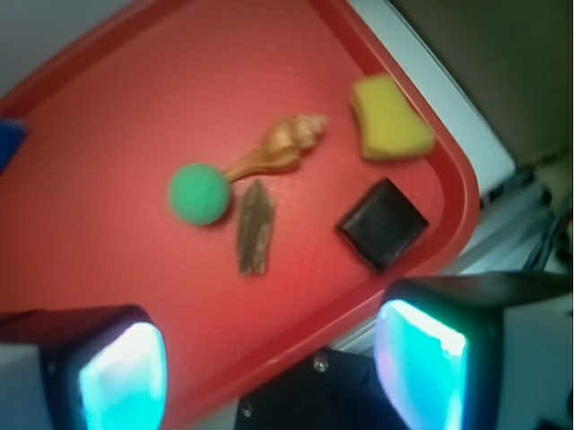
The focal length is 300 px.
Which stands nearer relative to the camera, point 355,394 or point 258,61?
point 355,394

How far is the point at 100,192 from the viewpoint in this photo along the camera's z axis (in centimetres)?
22.5

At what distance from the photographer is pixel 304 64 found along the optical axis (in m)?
0.227

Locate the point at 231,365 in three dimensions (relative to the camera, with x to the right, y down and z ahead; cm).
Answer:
(-2.9, 10.4, 20.8)

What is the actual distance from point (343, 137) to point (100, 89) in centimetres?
19.9

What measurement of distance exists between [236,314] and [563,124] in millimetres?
254

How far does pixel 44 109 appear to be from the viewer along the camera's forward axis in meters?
0.233

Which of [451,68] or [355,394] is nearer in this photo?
[355,394]

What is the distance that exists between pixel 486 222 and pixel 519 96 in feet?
0.298

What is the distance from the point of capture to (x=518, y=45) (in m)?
0.166

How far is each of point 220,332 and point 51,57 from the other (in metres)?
0.254

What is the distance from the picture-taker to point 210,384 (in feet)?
0.670

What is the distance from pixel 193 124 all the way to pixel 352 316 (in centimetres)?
18.1

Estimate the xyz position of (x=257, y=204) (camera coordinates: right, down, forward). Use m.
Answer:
(-0.010, -0.010, 0.207)

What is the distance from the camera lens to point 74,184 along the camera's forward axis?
226 millimetres

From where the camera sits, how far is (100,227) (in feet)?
0.728

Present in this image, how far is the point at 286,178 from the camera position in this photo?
219mm

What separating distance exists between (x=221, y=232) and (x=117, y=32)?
0.181 meters

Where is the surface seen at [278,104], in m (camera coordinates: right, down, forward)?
(0.004, -0.088, 0.224)

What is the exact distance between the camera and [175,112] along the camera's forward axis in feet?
0.746
